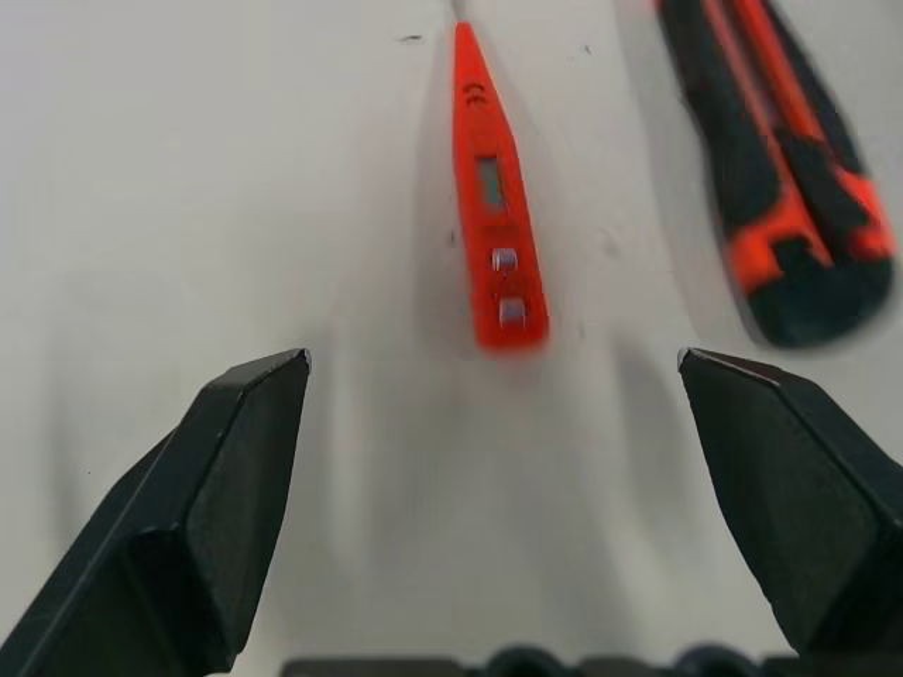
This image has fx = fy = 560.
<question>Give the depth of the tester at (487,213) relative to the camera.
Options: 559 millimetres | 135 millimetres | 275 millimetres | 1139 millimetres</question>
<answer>135 millimetres</answer>
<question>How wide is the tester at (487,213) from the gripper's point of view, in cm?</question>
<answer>1.6 centimetres</answer>
